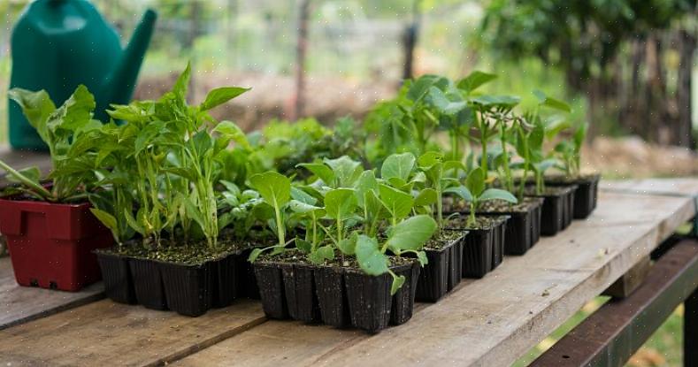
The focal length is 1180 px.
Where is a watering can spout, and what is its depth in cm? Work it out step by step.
Pixel: (131, 61)
Endpoints: (105, 107), (152, 11)
Size in the image = sqrt((152 - 105)^2 + (107 - 11)^2) = 107 px
Real size ≈ 18.3 cm
Depth = focal length * real size / size in the image = 1180 * 18.3 / 107 = 201.8 cm
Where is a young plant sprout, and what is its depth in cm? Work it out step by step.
Pixel: (479, 193)
Endpoints: (445, 190), (516, 198)
Size in the image = sqrt((516 - 445)^2 + (198 - 190)^2) = 71 px
Real size ≈ 10.8 cm
Depth = focal length * real size / size in the image = 1180 * 10.8 / 71 = 179.5 cm
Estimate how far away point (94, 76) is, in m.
2.059
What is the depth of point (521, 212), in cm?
188.8
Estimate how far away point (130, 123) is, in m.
1.566
